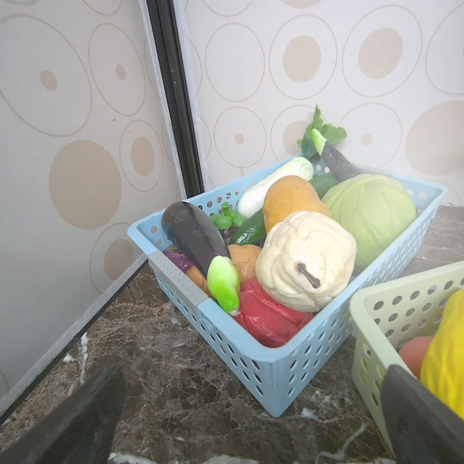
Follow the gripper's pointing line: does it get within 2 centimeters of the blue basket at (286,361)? No
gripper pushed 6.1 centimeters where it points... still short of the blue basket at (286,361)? No
